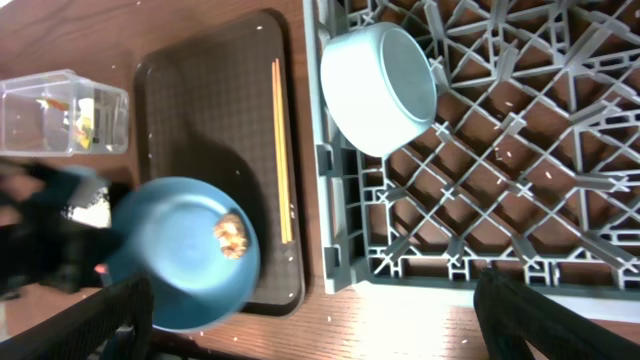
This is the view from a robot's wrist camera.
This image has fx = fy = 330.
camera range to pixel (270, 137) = 436 mm
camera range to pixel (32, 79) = 526 mm
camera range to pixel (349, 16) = 370 mm
